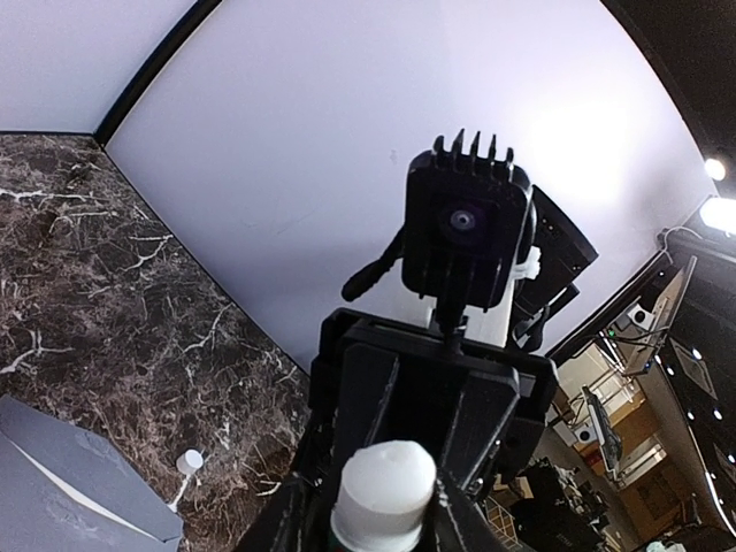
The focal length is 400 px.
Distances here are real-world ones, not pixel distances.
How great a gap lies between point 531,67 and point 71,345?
833 millimetres

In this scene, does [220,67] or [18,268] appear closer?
[18,268]

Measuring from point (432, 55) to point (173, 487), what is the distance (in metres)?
0.762

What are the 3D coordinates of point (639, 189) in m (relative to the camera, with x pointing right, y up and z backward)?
(0.559, 0.175, -0.633)

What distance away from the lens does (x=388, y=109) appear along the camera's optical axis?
66.6 centimetres

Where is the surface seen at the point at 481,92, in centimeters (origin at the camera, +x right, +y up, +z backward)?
(22.2, 33.3, -63.6)

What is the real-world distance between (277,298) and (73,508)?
0.566 meters

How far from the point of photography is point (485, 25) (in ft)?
1.973

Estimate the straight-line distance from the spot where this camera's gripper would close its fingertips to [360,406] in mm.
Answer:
33

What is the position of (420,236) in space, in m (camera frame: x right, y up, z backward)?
(0.019, 0.013, -0.121)

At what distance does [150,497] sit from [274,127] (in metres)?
0.633

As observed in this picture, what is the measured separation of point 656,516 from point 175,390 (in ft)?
19.943

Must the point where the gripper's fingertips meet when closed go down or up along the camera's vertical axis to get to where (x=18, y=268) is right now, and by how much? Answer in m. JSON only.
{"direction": "up", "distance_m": 0.065}

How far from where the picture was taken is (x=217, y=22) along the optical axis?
2.144 ft

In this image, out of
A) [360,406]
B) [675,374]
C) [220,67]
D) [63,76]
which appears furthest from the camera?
[675,374]

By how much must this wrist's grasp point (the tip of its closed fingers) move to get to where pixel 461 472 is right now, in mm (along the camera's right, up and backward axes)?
(28, -4, -12)

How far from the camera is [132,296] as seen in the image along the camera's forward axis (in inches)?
19.78

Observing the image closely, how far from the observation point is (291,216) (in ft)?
2.412

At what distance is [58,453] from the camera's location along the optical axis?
26.7cm

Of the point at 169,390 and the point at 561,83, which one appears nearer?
the point at 169,390

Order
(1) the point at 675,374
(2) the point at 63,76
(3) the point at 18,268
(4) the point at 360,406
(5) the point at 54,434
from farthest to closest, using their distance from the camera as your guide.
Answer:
(1) the point at 675,374 > (2) the point at 63,76 > (3) the point at 18,268 > (5) the point at 54,434 > (4) the point at 360,406

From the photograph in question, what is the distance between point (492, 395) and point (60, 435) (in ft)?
1.257

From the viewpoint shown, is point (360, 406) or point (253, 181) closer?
point (360, 406)

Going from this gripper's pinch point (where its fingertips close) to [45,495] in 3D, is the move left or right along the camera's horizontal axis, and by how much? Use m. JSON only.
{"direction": "left", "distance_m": 0.273}

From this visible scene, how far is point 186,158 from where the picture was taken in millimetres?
731

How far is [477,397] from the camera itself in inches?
4.89

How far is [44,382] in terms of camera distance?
304 millimetres
